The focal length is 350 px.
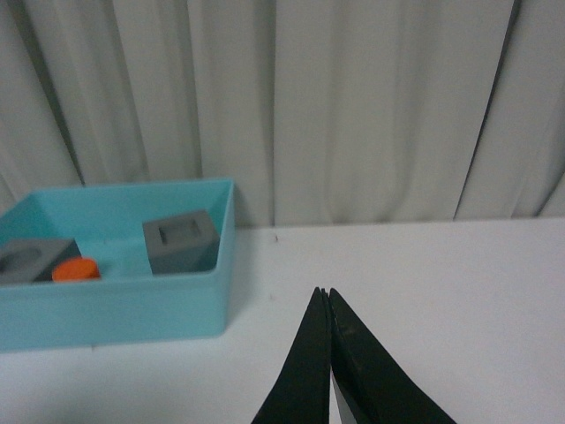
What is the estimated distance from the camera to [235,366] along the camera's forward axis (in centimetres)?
38.7

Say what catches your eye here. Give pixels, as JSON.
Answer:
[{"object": "blue box", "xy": [116, 305]}]

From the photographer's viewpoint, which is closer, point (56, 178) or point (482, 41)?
point (482, 41)

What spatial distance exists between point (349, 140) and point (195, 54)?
0.822 feet

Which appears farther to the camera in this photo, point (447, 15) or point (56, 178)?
point (56, 178)

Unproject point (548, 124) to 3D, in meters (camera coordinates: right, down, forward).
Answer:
(0.398, -0.137, 0.522)

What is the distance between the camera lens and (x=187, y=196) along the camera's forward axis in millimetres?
565

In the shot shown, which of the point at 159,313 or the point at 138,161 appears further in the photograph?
the point at 138,161

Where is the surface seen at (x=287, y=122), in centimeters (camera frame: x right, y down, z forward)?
(0.6, -13.6, 51.0)

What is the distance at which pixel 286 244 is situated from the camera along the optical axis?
580mm

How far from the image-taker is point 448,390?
0.360 m

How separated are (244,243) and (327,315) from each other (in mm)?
506

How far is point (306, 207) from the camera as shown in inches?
23.82

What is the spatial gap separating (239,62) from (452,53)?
28.6 cm

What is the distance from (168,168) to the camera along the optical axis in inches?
21.97

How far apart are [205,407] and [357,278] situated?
265mm

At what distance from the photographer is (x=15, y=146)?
0.521 metres

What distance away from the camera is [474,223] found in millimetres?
631
